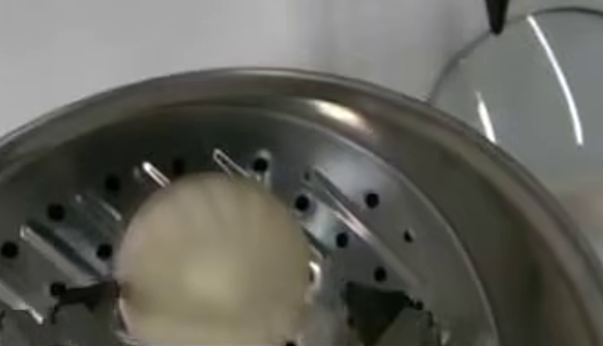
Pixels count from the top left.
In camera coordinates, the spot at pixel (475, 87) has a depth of 18.2in.
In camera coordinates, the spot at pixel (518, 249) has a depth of 9.9in.
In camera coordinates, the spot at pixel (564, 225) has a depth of 8.5in.
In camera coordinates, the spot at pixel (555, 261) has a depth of 9.3in.
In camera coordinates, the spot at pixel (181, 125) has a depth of 9.3in.
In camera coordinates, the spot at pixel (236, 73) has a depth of 6.9in.
